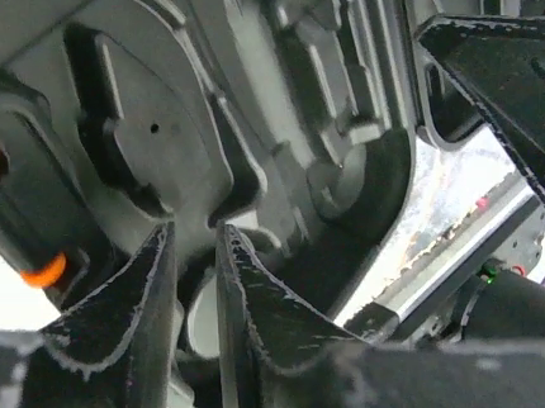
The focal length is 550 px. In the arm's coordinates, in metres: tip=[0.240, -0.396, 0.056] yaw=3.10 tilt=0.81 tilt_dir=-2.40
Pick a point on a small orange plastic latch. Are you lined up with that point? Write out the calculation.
Small orange plastic latch: pixel (44, 278)
Going straight down, the gripper lands at: (161, 217)
Offset right in the picture ≈ -0.041 m
Offset up in the picture ≈ -0.001 m
Picture right, in the arm's axes = (cos(yaw), sin(yaw)) = (cos(3.10), sin(3.10)) = (-0.999, 0.042)
Picture up, in the arm's axes = (-sin(yaw), cos(yaw)) = (-0.042, -0.999)
Move = offset right × picture right + offset up × picture up = -0.041 × (-0.999, 0.042) + (-0.001) × (-0.042, -0.999) = (0.041, -0.001) m
New position = tip + move = (0.240, -0.396) + (0.041, -0.001) = (0.281, -0.397) m
Length of the move = √(0.041² + (-0.001)²) = 0.041 m
Lined up (within 0.02 m)? 0.041 ≥ 0.02, so no
